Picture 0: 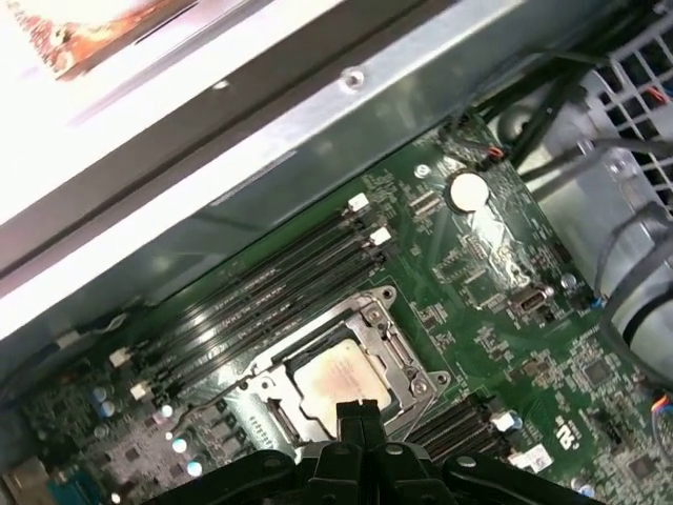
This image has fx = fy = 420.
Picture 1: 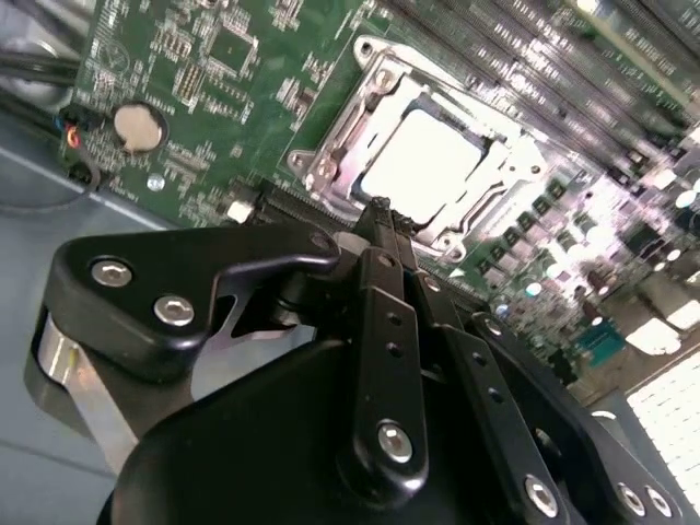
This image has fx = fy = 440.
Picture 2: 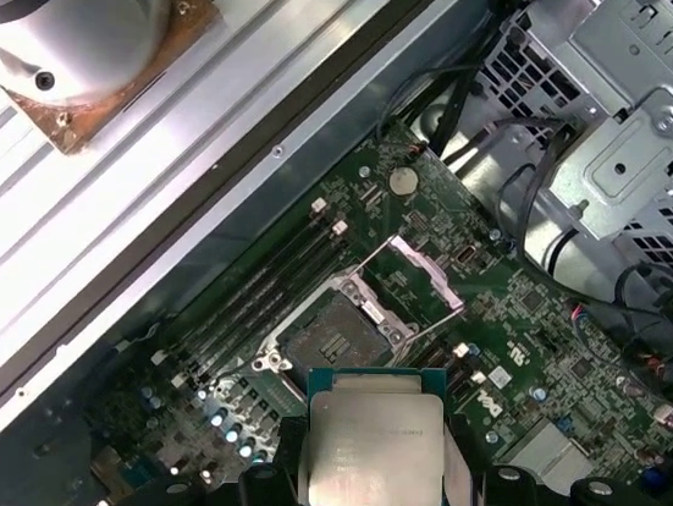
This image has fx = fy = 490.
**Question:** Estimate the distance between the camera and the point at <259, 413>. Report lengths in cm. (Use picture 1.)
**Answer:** That's 6.5cm.

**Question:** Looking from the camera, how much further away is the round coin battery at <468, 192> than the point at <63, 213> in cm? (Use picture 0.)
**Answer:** About 14.4cm.

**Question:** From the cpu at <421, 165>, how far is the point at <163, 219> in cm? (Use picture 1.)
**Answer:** I'd say 13.0cm.

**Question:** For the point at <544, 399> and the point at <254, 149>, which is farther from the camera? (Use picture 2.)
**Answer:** The point at <544, 399> is farther.

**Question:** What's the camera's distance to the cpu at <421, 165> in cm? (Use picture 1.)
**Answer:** That's 19.1cm.

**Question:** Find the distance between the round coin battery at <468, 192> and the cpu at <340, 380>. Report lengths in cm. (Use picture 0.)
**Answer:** Straight line: 12.1cm.

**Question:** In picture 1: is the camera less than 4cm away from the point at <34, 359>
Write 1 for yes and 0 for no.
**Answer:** 0

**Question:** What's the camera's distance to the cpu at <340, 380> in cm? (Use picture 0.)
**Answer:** Its depth is about 22.1cm.

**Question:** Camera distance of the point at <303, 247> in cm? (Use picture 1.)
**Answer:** Depth: 10.7cm.

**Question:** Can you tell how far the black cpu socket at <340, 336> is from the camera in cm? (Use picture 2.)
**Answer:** Depth: 33.6cm.

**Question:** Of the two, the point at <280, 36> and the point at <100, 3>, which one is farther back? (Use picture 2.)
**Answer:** The point at <280, 36> is further.

